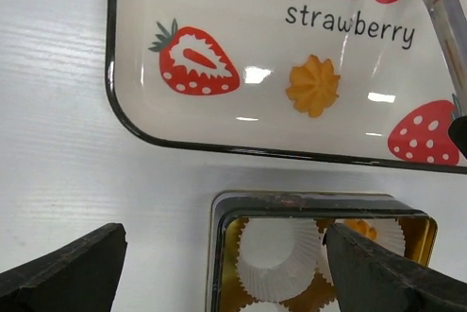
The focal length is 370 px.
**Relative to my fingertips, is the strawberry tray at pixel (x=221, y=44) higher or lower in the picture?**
In the picture, the strawberry tray at pixel (x=221, y=44) appears higher than the fingertips.

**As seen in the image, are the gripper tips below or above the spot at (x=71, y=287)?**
In the image, the gripper tips are above the spot at (x=71, y=287).

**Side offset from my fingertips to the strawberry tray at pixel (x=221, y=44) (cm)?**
Lining my fingers up with the strawberry tray takes a sideways move of 0.7 cm left.

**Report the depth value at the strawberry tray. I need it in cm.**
The camera is separated from the strawberry tray by 26.6 cm.

